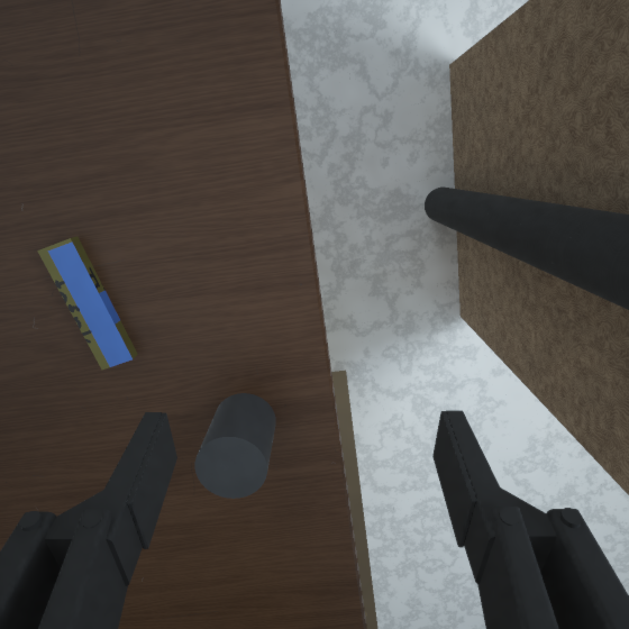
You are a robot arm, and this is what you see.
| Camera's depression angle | 72° |
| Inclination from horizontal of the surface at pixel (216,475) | 0° |
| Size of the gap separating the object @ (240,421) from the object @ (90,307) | 6.9 centimeters |
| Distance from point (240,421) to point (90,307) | 12.8 centimeters |
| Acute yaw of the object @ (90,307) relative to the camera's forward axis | 22° |
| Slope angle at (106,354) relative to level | 0° |
